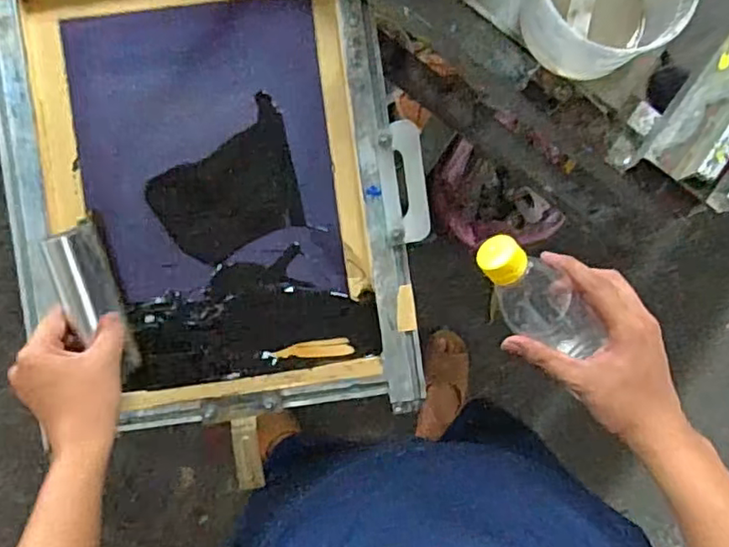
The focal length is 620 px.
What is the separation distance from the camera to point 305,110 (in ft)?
2.19

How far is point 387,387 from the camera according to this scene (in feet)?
2.13

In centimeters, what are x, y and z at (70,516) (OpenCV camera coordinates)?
(-20.8, 17.2, 43.8)

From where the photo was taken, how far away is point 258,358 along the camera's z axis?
671mm

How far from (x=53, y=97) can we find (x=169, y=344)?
28.8cm

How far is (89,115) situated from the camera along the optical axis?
67.4 centimetres

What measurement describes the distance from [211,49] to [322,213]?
8.39 inches

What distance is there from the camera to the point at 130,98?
677mm

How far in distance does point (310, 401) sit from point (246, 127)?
11.86 inches

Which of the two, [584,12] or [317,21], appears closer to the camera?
[584,12]

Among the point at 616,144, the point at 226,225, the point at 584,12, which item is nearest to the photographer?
the point at 584,12

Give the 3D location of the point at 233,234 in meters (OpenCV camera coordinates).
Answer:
(-0.143, -0.041, 0.676)

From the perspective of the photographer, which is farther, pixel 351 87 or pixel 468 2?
pixel 351 87

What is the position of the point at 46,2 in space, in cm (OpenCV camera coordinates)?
(-33.2, -28.3, 66.2)

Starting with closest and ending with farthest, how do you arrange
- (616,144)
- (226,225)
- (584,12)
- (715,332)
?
(584,12) < (616,144) < (226,225) < (715,332)

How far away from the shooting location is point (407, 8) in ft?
2.01

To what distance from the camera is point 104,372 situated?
501 millimetres

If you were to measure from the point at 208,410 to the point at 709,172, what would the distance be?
20.74 inches

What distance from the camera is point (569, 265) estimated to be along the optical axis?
1.566 feet

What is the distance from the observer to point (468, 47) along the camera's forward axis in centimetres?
61.4

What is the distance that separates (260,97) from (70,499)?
426mm

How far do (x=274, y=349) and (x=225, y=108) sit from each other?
0.26 metres
